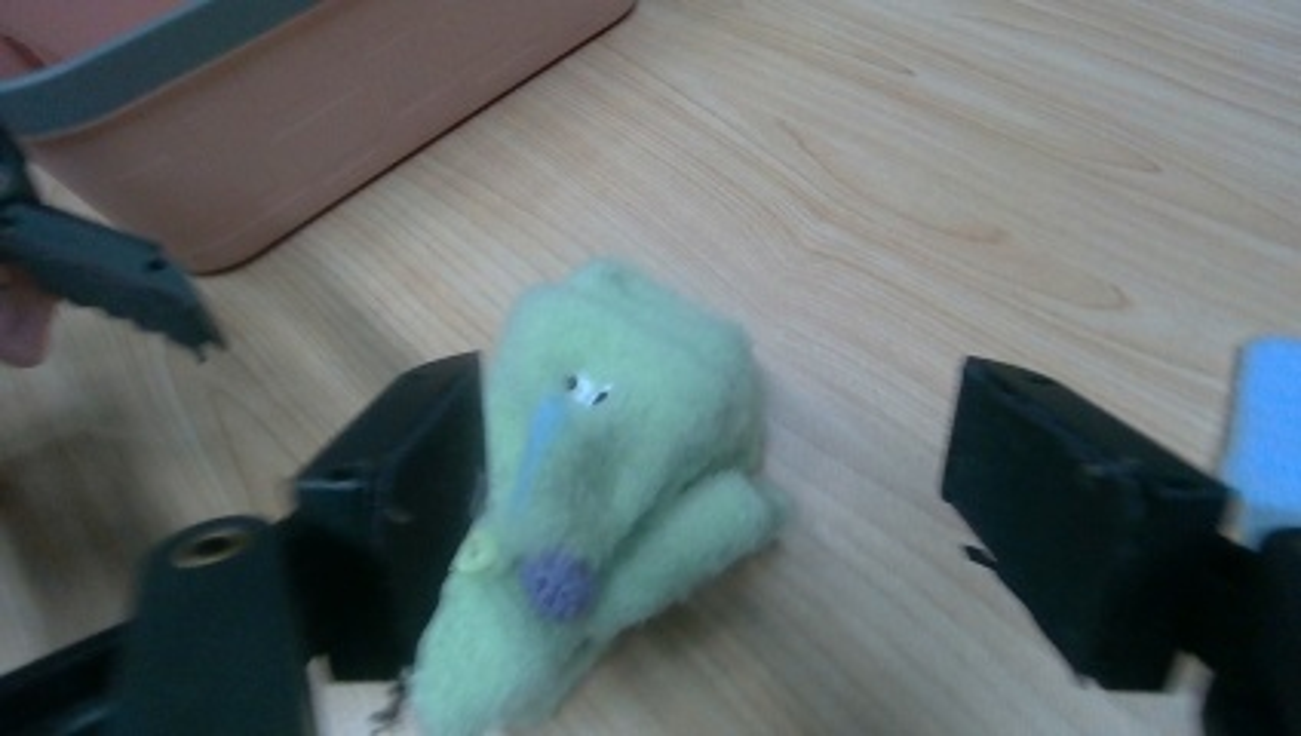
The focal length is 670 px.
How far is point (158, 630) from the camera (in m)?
0.05
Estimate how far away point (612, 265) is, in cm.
18.4
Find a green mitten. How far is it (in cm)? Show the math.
Position in the image: (624, 510)
Edge pixels: (576, 682), (672, 295)
Size in the image = √((672 − 576)² + (682 − 295)²) = 399 px
Real size ≈ 10.0 cm
Distance from the camera = focal length × real size / size in the image = 670 × 10.0 / 399 = 16.8 cm
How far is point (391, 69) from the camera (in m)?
0.25
